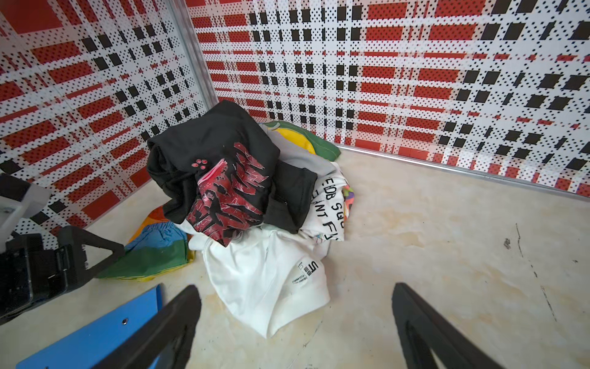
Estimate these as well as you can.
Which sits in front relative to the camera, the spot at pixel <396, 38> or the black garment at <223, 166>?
black garment at <223, 166>
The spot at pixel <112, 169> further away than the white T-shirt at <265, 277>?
yes
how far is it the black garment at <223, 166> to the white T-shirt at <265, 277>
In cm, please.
15.4
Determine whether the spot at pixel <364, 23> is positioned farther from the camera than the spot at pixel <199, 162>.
yes
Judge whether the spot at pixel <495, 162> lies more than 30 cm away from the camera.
yes
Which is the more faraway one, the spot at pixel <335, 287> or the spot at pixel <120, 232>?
spot at pixel <120, 232>
